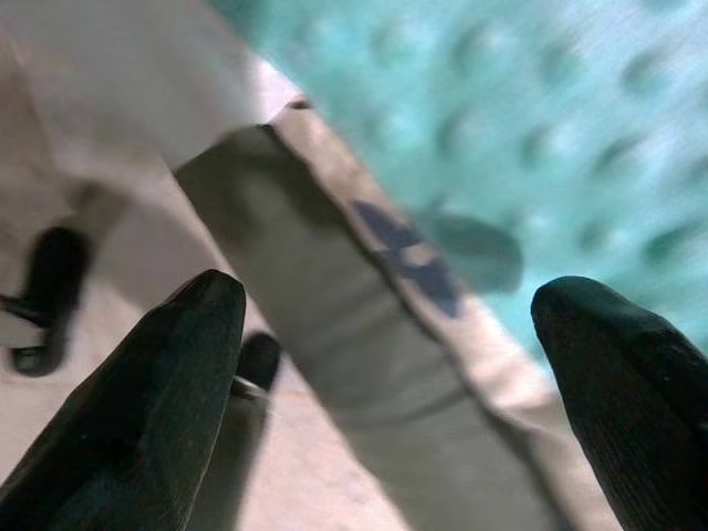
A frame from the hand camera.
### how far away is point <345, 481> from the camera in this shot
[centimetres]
The depth is 69.8 centimetres.

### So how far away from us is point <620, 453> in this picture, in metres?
It's 0.071 metres away.

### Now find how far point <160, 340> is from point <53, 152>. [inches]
About 25.9 inches, straight-line.

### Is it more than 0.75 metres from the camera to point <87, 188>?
no

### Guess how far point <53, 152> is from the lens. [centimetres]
Depth: 59.1 centimetres.

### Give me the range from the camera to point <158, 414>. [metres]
About 0.061 metres from the camera.

